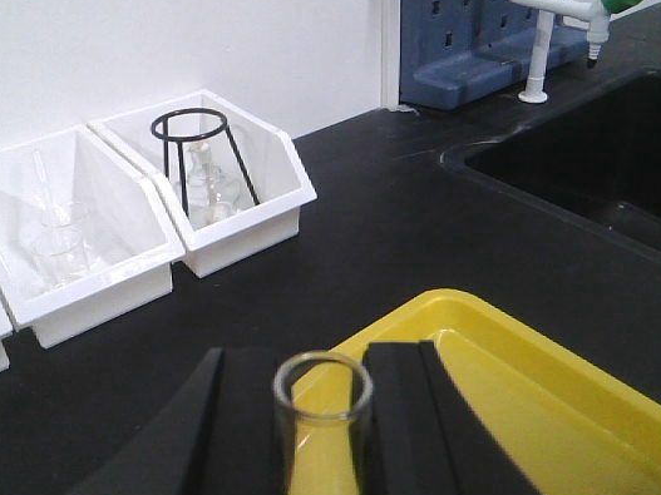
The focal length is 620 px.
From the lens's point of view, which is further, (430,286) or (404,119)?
(404,119)

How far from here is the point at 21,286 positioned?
24.43 inches

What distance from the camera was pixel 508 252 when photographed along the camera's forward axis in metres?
0.67

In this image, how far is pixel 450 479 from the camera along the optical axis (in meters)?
0.09

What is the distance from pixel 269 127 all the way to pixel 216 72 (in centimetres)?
16.2

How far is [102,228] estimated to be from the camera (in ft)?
2.34

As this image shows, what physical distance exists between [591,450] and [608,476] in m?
0.02

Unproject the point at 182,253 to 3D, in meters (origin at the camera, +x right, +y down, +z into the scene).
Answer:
(-0.142, 0.006, 0.593)

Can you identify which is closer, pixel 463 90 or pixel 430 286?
pixel 430 286

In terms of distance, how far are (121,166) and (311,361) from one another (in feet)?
1.84

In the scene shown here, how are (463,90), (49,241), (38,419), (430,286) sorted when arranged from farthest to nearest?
(463,90) → (49,241) → (430,286) → (38,419)

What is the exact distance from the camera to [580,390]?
489 mm

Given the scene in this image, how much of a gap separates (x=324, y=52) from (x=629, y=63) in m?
0.59

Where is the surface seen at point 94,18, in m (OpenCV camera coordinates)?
(-0.259, -0.252, 0.674)

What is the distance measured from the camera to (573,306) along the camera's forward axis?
599mm

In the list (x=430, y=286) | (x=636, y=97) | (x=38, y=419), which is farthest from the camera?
(x=636, y=97)

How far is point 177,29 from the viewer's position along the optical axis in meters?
0.74

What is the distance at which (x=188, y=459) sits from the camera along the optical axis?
83 millimetres

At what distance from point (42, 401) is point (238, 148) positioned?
352 millimetres

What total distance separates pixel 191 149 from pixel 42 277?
0.680 feet

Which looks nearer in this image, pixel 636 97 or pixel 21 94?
pixel 21 94

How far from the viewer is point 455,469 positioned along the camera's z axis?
8.8cm

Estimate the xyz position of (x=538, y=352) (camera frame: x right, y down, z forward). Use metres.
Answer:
(0.169, 0.086, 0.511)
